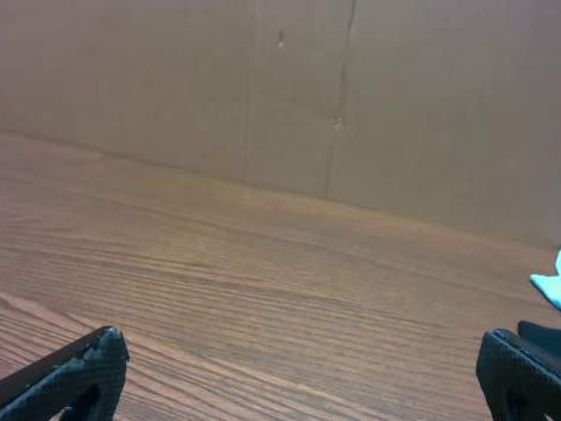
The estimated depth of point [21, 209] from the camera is 52.2 centimeters.
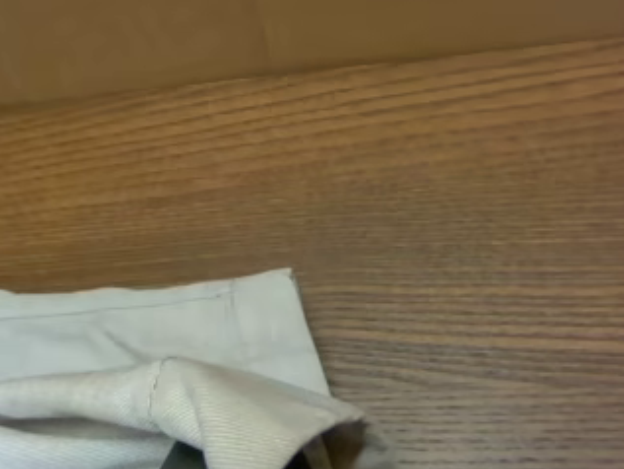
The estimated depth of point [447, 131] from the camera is 31.7 centimeters.
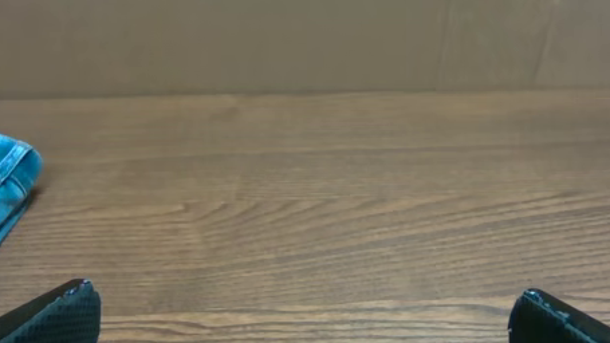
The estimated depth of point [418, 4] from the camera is 55.7 centimeters.
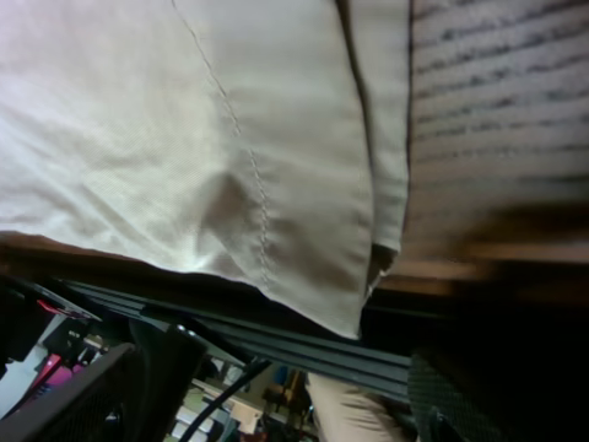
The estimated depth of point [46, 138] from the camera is 10.1 centimeters.
